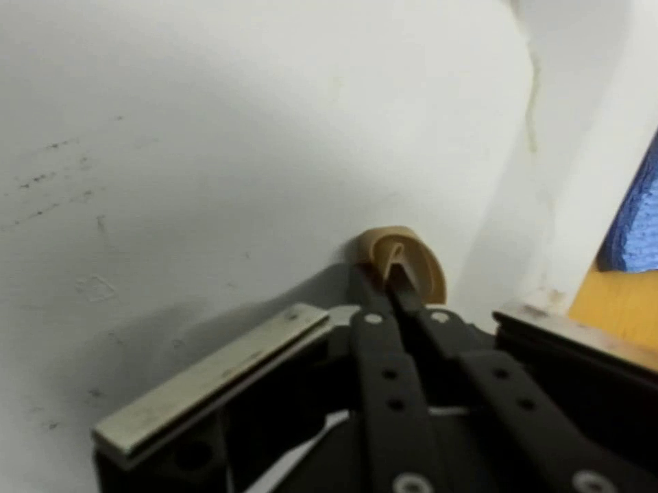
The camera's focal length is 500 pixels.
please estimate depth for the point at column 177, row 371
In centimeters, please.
18.4 cm.
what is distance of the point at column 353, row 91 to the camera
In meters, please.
0.158 m.
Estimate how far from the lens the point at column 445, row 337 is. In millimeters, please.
126 mm.
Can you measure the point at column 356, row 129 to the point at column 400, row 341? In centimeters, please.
7.3 cm.
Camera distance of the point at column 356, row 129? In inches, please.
6.4 in.
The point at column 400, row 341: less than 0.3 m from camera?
Yes.
